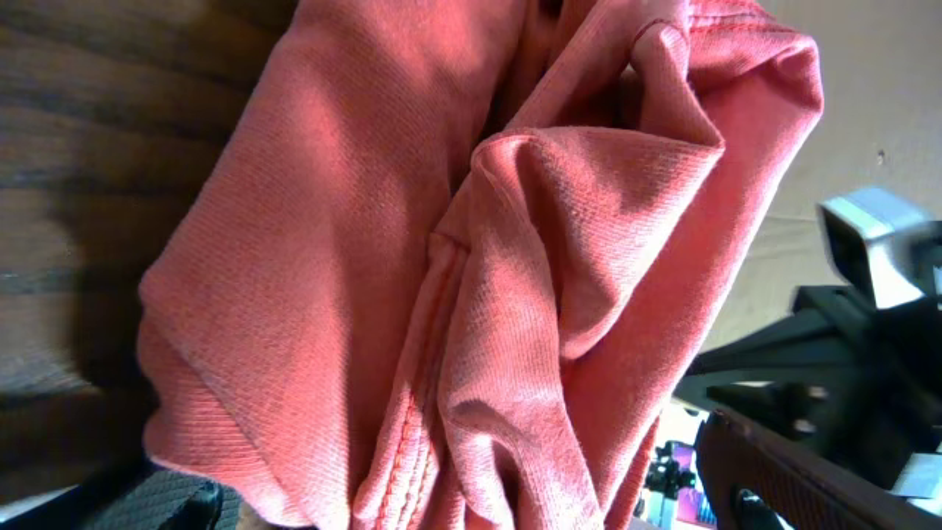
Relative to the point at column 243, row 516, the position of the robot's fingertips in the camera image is higher.
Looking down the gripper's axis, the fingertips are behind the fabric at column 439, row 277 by 0.7 cm.
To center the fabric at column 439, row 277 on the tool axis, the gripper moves 0.5 cm left and 3.2 cm up.
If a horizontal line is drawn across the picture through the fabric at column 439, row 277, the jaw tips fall below it.
